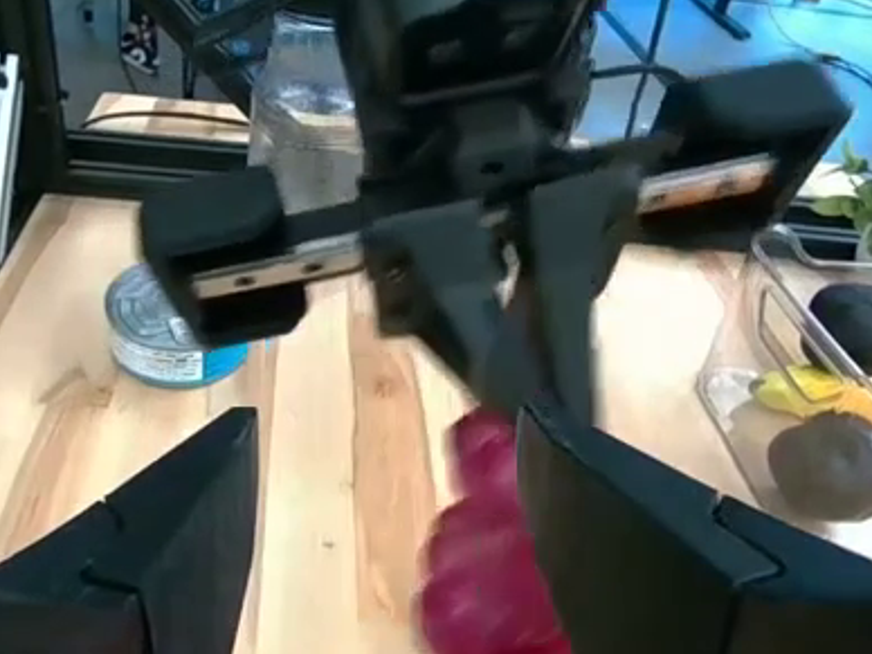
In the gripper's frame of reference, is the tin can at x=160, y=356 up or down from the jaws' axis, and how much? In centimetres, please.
down 10.4 cm
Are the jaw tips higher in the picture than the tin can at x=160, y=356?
no
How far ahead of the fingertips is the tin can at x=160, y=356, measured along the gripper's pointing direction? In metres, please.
around 0.273 m
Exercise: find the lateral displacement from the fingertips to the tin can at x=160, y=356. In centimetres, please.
left 10.6 cm
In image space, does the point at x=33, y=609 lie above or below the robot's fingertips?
below
